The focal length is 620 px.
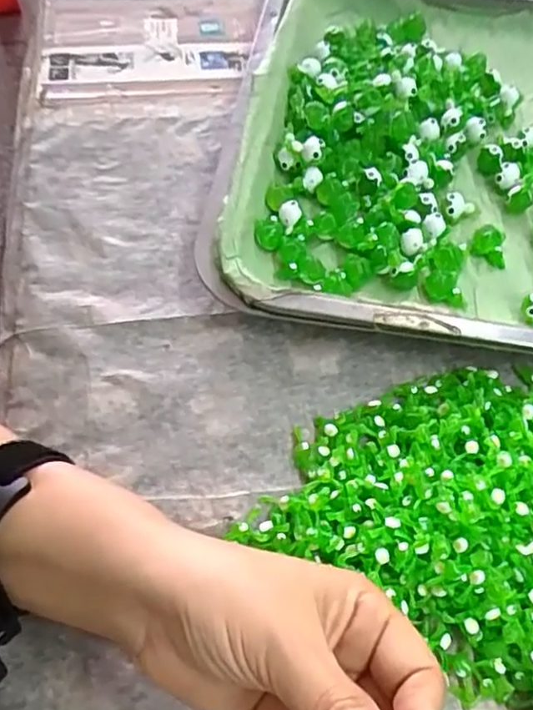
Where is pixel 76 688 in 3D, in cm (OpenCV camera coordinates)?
(-8.2, 14.4, 25.9)

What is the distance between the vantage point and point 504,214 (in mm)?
384

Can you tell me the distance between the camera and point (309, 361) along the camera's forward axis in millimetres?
343

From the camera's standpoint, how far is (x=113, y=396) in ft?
1.095

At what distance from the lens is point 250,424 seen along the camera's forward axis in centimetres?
32.3

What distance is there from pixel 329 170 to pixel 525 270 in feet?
0.430

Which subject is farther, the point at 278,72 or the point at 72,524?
the point at 278,72

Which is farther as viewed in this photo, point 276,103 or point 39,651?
point 276,103

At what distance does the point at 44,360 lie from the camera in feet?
1.132

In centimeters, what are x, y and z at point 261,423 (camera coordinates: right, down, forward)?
(-0.2, 3.6, 32.3)

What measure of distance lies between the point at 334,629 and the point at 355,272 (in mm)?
206

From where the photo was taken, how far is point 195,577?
0.202 m

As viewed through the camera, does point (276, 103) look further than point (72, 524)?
Yes

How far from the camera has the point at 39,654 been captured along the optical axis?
0.268 meters

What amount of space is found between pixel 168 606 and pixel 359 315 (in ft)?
0.592

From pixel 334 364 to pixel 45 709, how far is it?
213 mm

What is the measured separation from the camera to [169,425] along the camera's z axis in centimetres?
32.5

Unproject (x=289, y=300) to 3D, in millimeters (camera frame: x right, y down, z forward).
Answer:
(13, -27, 329)

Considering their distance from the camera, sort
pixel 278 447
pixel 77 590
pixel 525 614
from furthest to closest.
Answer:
pixel 278 447
pixel 525 614
pixel 77 590

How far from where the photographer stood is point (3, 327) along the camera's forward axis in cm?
36.8

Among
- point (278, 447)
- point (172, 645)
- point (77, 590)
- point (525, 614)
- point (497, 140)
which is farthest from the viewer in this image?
point (497, 140)

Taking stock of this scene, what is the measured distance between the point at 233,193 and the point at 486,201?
15.6cm

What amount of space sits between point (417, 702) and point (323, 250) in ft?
0.847
